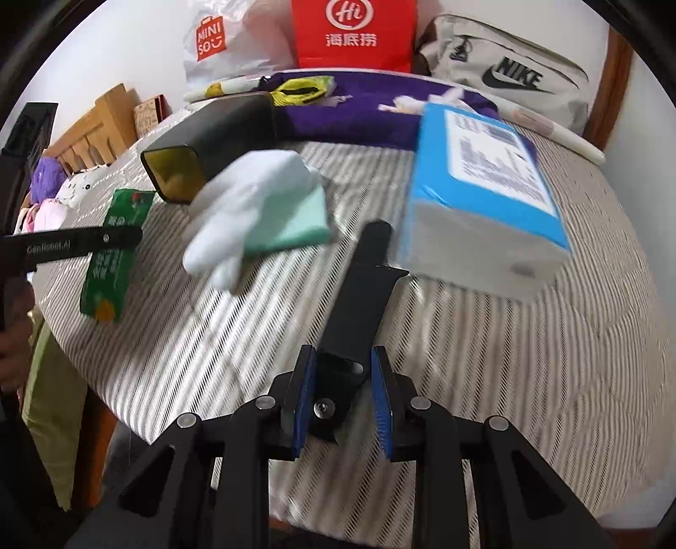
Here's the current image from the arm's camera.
[INFO] pixel (363, 109) z-depth: 20 centimetres
[INFO] shallower of pixel (483, 402) and pixel (388, 187): pixel (483, 402)
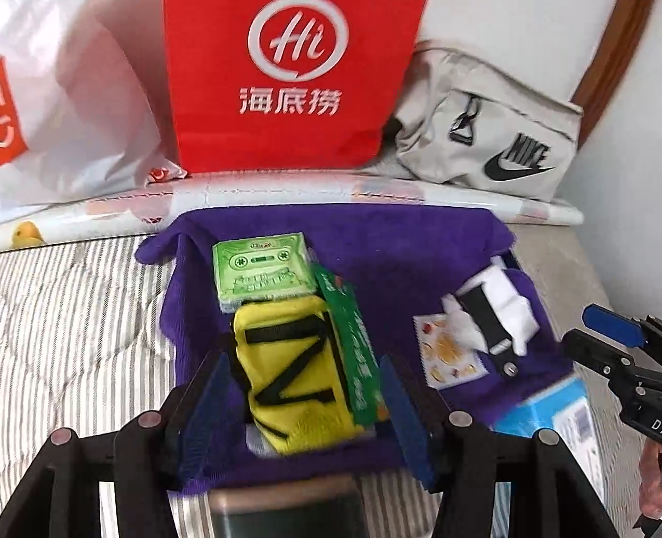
[INFO] pixel (389, 36) z-depth: 23 centimetres
[INFO] shallower of pixel (402, 408) and pixel (106, 503): pixel (402, 408)
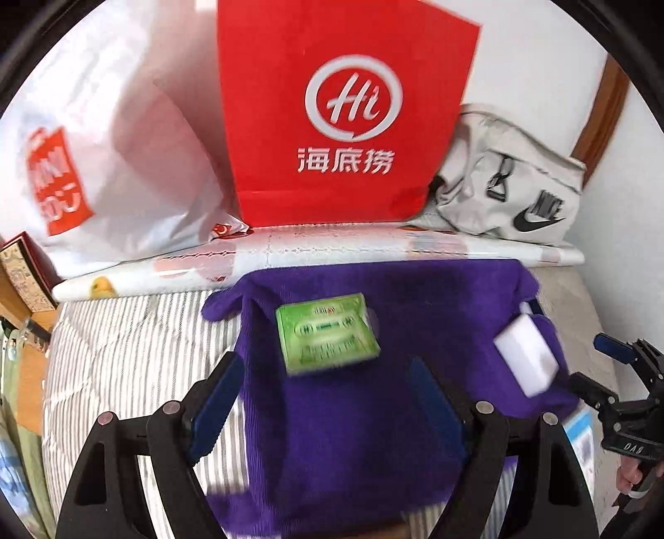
[INFO] pixel (317, 246) z-depth: 23 centimetres
